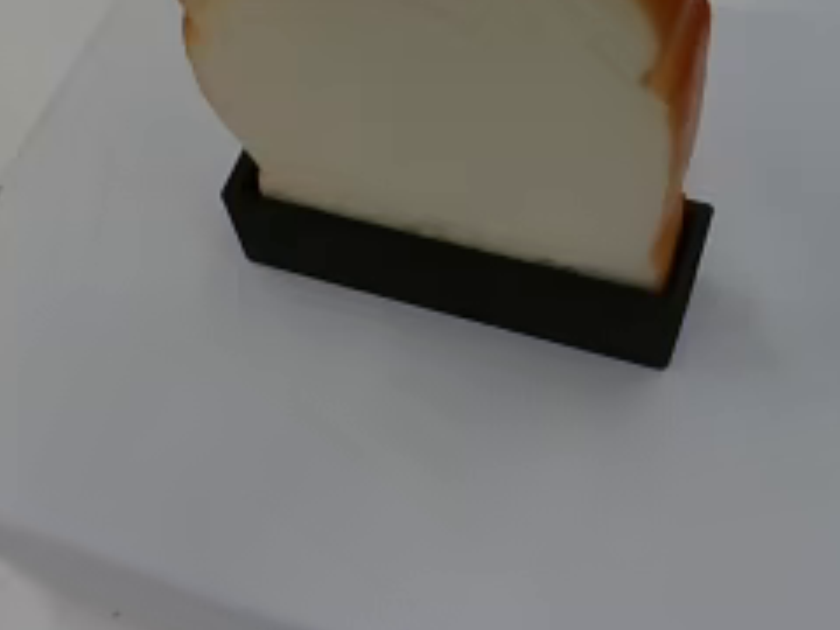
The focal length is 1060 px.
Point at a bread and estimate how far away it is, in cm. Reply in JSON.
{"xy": [453, 82], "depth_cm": 21.7}
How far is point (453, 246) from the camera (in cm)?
26.5
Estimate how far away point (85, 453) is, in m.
0.282
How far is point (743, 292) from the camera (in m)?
0.284
